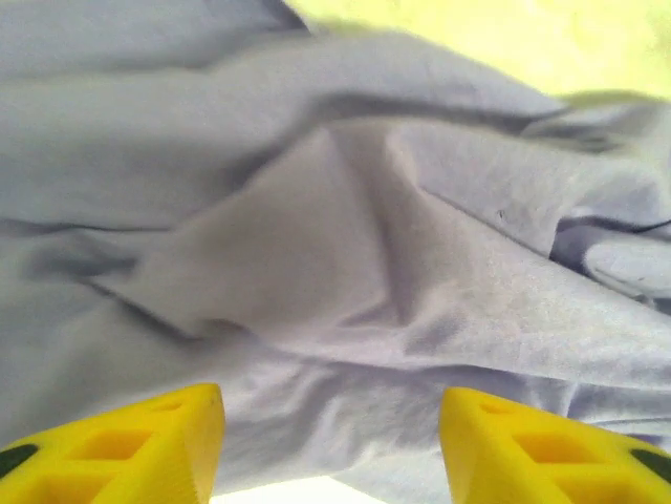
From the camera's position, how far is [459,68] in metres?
0.202

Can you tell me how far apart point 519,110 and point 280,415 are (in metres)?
0.187

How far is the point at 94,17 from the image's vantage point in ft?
0.563

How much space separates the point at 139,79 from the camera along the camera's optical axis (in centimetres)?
17.3

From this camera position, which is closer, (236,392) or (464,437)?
(464,437)

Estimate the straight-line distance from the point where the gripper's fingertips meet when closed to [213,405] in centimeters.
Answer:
2.6

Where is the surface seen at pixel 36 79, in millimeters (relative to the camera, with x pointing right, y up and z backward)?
(-118, 71, -165)

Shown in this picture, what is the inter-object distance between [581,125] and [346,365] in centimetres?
17.2

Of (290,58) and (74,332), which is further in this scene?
(290,58)

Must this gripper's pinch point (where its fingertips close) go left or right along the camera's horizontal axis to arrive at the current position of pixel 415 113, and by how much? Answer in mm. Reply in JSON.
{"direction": "right", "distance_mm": 42}

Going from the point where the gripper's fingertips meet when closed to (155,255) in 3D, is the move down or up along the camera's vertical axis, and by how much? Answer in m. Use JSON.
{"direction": "up", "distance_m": 0.034}

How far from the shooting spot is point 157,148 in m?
0.173

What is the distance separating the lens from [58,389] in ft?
0.500

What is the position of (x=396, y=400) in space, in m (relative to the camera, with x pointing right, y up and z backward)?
(0.030, -0.064, -0.182)

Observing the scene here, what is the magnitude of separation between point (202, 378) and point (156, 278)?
4.3 centimetres

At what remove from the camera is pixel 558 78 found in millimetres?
220

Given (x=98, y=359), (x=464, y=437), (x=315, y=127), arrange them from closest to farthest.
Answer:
(x=464, y=437), (x=98, y=359), (x=315, y=127)

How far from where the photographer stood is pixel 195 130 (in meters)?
0.177

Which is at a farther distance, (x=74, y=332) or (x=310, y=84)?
(x=310, y=84)

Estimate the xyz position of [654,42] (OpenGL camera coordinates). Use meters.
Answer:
(0.189, 0.123, -0.237)

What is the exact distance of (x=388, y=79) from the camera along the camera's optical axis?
19.8 centimetres

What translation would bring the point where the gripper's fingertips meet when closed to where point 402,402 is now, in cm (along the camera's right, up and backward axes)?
(3.2, -3.1, -8.9)

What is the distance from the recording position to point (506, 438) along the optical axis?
68 millimetres

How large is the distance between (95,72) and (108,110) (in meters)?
0.017

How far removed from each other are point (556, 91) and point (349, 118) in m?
0.118

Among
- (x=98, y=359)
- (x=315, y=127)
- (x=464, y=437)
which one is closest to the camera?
(x=464, y=437)

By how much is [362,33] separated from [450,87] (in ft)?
0.165
